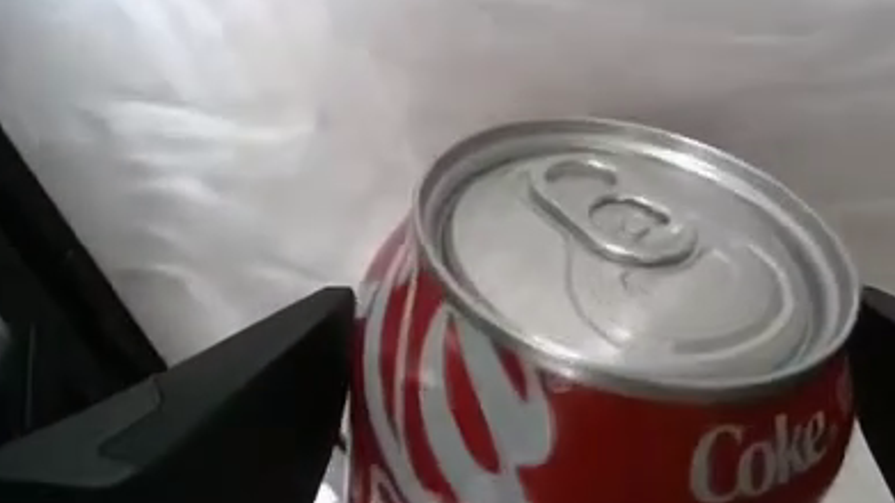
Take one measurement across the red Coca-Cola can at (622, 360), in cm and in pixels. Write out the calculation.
Real span ≈ 6.1 cm
Endpoints: (355, 351), (844, 369)
Span in the image = √((844 - 355)² + (369 - 351)²) = 489 px
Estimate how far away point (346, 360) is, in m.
0.102
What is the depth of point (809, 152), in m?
0.123
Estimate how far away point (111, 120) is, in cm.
13.2
